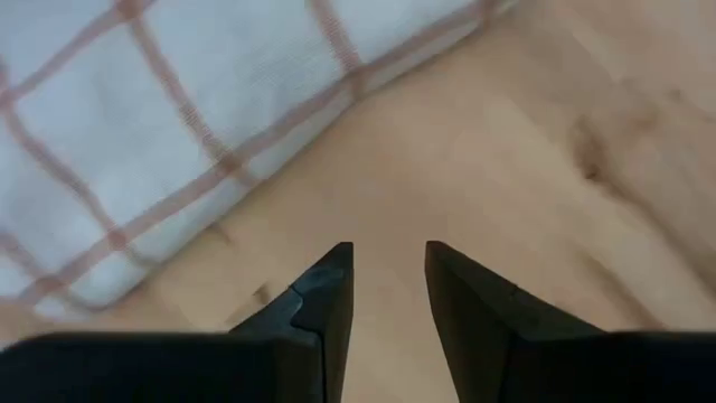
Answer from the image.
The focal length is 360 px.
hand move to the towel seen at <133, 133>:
left 9.0 cm / up 3.3 cm / forward 3.3 cm
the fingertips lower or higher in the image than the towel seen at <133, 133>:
lower
